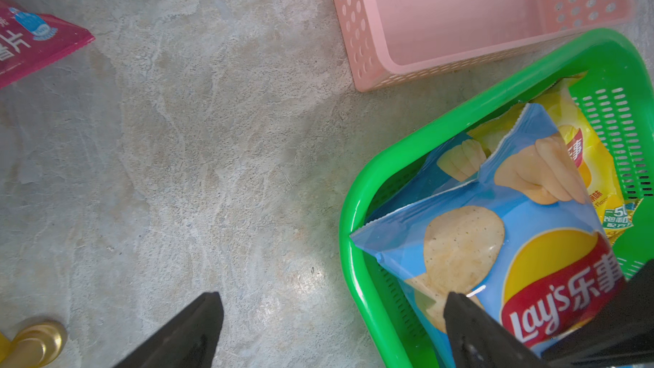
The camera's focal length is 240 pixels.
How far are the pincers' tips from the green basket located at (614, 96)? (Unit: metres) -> about 0.376 m
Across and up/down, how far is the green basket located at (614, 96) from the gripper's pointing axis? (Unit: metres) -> 0.311 m right / 0.026 m up
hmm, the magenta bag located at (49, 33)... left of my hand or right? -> left
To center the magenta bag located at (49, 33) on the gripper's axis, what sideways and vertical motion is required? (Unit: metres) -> 0.189 m left / 0.087 m up
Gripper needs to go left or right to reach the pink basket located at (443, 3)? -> right
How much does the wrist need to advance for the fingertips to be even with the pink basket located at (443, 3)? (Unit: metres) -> about 0.280 m
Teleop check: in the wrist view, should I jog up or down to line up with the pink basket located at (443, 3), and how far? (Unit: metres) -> 0.115 m up
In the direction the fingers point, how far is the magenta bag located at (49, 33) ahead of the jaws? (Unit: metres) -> about 0.117 m
